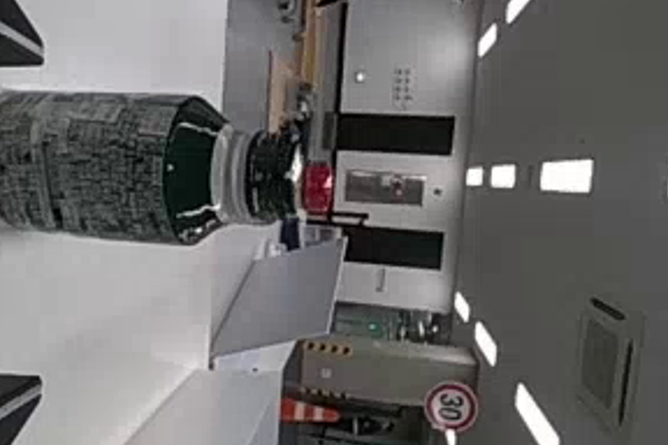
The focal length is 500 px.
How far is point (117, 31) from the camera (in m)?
0.336
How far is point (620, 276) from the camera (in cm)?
359.0
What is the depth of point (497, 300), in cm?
702.0
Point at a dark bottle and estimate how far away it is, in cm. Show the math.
Position in the image: (117, 168)
Endpoints: (136, 239), (147, 95)
Size in the image = sqrt((147 - 136)**2 + (239 - 95)**2) = 144 px
Actual size ~ 6.0 cm
Distance = focal length * actual size / size in the image = 500 * 6.0 / 144 = 20.8 cm
